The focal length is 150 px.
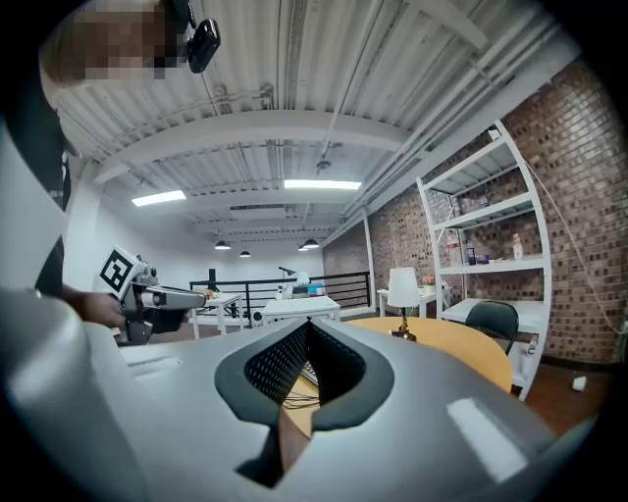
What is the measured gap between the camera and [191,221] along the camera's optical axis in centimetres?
434.8

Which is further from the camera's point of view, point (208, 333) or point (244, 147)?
point (208, 333)

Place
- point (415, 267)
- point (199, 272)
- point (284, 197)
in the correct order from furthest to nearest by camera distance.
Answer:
1. point (199, 272)
2. point (284, 197)
3. point (415, 267)

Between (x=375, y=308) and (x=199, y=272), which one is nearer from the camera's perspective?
(x=375, y=308)

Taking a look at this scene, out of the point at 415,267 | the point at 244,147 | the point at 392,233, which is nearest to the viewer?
the point at 244,147

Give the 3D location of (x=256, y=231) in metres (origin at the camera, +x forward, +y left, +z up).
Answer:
(5.182, 2.038, 0.658)

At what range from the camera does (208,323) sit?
9.453 feet

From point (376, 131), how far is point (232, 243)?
5.367 m

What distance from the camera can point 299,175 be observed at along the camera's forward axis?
2.804 m

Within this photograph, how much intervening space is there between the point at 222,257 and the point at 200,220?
1.533 m

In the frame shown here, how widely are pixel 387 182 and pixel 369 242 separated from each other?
1443 millimetres

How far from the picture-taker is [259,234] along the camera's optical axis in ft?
17.038

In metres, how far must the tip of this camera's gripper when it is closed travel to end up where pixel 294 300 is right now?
1.963

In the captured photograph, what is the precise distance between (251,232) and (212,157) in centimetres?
340.5

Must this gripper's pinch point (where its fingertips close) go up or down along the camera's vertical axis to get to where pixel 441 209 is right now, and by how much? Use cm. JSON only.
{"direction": "up", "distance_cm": 61.7}

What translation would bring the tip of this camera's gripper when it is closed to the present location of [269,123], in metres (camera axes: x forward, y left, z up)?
(1.194, 0.468, 1.441)

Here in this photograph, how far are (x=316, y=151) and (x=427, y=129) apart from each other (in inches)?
63.81

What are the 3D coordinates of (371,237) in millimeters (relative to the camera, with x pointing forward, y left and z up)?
(3527, -1442, 303)

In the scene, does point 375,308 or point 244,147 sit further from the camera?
point 375,308

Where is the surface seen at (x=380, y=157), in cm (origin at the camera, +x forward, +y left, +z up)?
(227.5, -120.0, 165.5)

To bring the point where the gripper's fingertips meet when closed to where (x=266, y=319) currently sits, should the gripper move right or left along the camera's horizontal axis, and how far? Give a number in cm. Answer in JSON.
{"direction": "left", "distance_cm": 46.1}

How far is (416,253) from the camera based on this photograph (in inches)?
85.84

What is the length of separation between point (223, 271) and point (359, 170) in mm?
5296

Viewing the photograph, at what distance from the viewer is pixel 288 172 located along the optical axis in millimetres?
2654

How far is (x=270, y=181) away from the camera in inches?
114.50

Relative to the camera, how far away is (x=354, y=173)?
2771mm

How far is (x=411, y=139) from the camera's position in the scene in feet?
4.588
